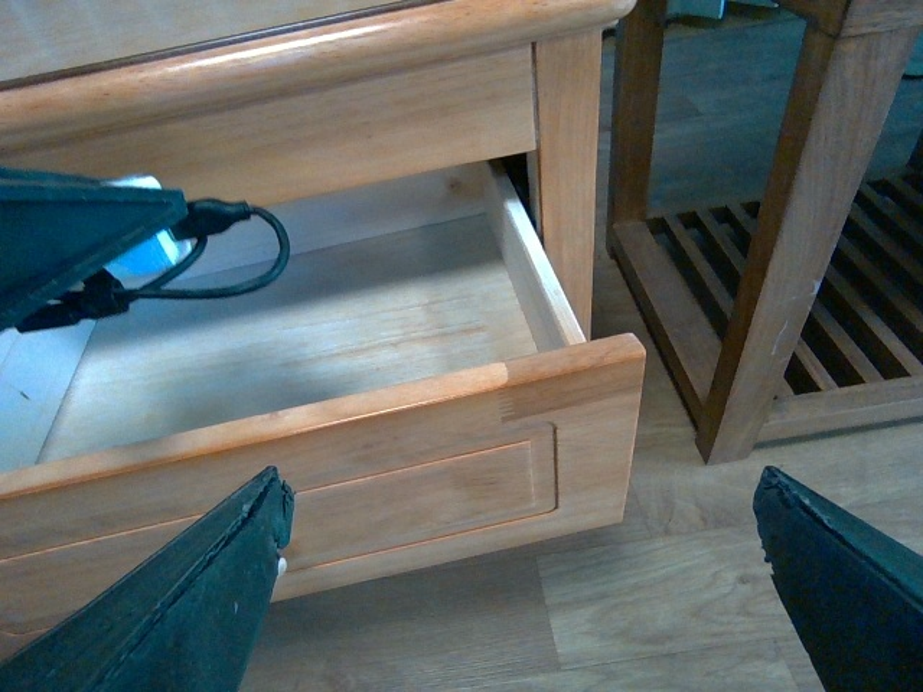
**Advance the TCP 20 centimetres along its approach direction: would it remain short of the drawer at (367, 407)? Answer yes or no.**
no

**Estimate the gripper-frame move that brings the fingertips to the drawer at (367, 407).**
Move the gripper 1.8 inches to the left, 2.5 inches down and 4.3 inches forward.

